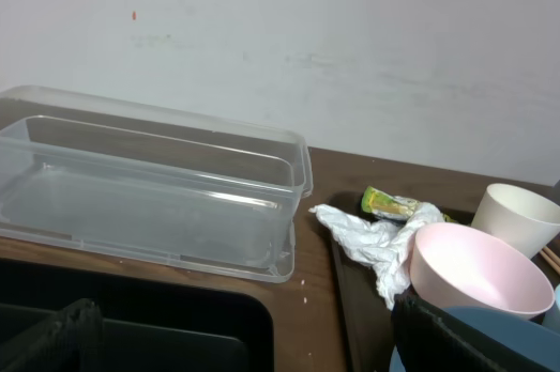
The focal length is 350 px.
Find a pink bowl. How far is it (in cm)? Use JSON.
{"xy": [470, 272], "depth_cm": 37.1}
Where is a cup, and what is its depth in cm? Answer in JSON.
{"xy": [517, 215], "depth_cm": 34.4}
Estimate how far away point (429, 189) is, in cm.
56.0
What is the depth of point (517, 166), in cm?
62.8
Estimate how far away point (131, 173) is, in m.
0.298
